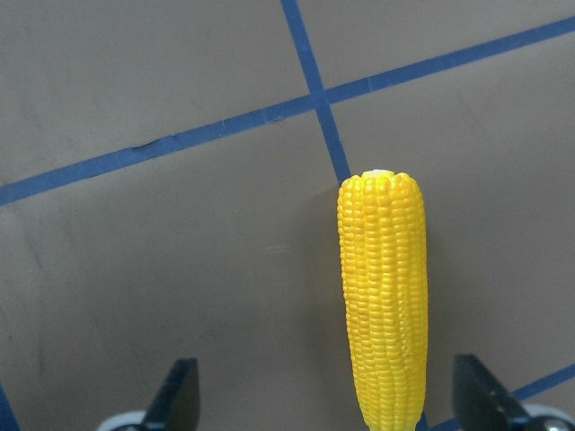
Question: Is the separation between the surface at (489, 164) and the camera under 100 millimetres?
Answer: No

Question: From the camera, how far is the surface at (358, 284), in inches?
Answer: 9 inches

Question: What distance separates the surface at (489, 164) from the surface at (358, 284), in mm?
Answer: 132 millimetres

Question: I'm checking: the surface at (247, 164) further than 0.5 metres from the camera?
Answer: No

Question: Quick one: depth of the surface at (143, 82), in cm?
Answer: 25 centimetres

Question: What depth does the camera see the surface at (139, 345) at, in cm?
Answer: 25 centimetres

